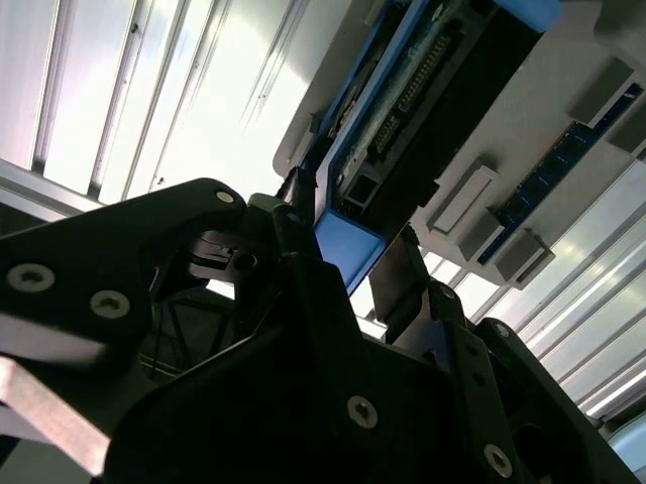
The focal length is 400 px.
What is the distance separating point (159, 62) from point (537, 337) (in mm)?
368

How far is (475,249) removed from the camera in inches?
10.85

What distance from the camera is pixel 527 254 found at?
0.919 feet

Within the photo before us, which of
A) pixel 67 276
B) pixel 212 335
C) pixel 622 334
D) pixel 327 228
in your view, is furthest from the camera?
pixel 212 335

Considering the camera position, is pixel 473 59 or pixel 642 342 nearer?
pixel 473 59

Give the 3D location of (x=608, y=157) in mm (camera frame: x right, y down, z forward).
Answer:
(190, -55, 263)

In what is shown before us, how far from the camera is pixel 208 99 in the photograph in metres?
0.26

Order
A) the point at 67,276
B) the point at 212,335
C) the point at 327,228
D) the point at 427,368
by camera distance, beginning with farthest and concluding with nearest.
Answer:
the point at 212,335 → the point at 327,228 → the point at 427,368 → the point at 67,276

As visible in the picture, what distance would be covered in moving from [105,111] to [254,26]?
0.11 meters

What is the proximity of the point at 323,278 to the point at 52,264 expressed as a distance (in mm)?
51

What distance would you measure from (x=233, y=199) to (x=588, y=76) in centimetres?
24.1

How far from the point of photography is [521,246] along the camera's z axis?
0.944ft

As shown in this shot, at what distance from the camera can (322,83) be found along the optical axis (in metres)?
0.24

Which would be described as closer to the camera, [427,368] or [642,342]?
[427,368]

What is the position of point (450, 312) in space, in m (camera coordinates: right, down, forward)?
(0.037, 0.020, 0.113)

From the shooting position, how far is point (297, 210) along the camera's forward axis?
118 millimetres

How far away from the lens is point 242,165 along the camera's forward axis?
28.0 centimetres

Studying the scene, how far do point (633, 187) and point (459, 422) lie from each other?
294mm

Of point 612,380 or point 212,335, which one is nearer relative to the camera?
point 612,380

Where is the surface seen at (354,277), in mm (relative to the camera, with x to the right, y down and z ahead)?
(10, 12, 124)

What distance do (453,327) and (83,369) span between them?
0.08 m

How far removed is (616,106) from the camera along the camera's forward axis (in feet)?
0.74

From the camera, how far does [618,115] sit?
22.2 cm
